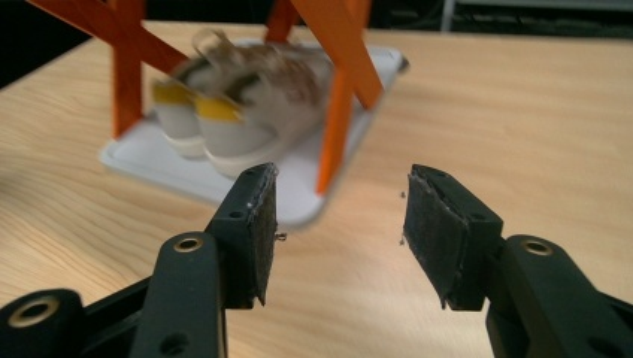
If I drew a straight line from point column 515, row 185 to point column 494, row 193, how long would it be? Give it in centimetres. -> 1.7
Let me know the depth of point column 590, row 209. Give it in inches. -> 8.5
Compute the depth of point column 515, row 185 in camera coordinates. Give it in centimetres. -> 23.7
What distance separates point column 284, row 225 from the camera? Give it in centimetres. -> 23.4
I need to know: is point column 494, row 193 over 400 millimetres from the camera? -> no
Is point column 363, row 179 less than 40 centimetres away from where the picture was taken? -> yes
